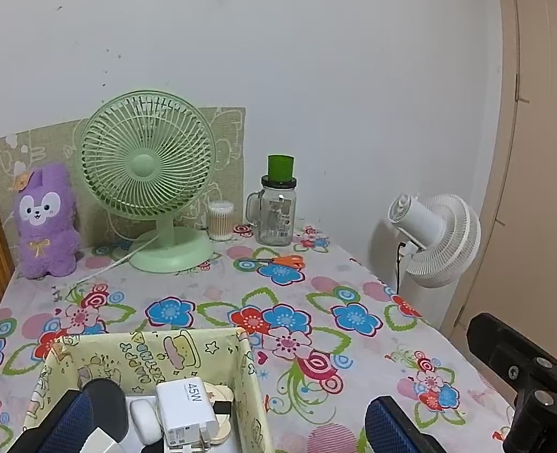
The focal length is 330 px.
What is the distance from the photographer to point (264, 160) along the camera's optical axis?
30.79 inches

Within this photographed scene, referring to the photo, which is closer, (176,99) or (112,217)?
(176,99)

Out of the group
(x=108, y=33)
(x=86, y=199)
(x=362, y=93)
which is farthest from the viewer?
(x=362, y=93)

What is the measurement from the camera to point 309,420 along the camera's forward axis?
0.32 m

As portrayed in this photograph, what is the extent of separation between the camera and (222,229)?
710 millimetres

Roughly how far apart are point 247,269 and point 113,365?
34.7 cm

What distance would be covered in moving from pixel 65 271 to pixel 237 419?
46.6cm

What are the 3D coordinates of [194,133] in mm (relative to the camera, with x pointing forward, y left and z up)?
(473, 120, 144)

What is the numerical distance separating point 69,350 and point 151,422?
112 millimetres

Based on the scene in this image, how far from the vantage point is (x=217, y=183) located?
0.75 metres

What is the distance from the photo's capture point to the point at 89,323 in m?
0.42

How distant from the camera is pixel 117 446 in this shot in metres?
0.21

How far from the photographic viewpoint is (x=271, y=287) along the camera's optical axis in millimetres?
553

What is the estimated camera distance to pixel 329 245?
2.408 ft

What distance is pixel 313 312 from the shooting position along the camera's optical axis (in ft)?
1.65

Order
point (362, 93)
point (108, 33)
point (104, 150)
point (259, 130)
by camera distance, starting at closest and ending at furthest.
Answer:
point (104, 150), point (108, 33), point (259, 130), point (362, 93)

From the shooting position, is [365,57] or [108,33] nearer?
[108,33]

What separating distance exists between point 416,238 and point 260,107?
53.9 centimetres

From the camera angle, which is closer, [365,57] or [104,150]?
[104,150]

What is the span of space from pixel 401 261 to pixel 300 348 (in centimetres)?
59.5

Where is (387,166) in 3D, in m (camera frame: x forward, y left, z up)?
(0.956, -0.330, 0.192)

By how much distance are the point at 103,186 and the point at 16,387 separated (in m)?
0.32

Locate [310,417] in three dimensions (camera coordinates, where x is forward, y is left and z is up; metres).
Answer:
(0.319, -0.041, -0.206)
